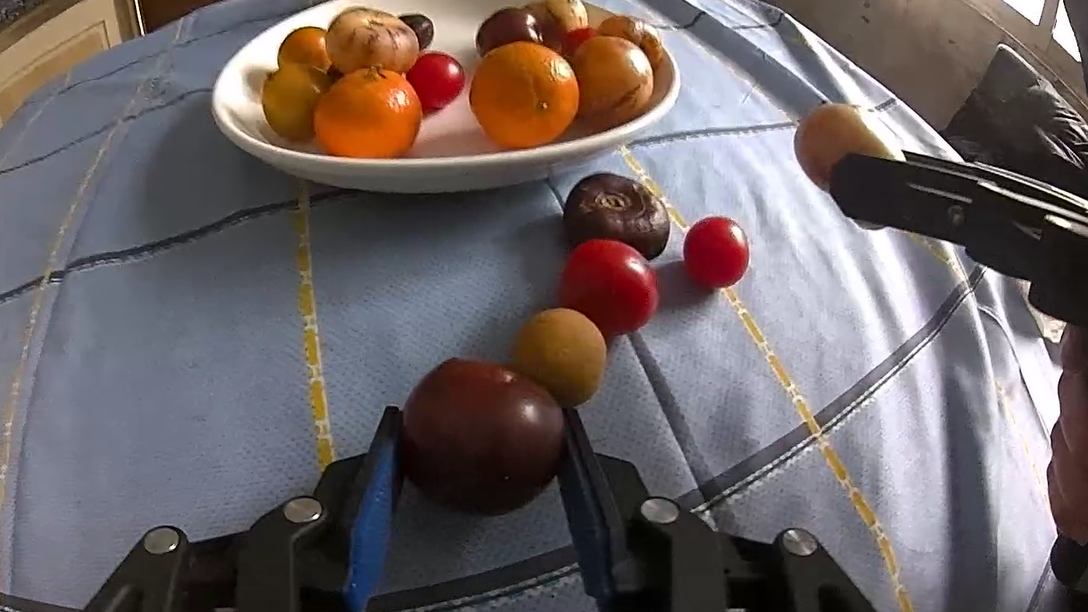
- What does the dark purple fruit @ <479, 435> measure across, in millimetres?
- 36 millimetres.
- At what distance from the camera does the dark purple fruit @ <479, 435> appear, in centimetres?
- 9.8 centimetres.
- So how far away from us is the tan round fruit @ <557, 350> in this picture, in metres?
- 0.130 metres.
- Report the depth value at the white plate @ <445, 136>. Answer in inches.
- 8.5 inches.
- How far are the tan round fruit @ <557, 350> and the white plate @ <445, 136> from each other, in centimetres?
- 13.0 centimetres.
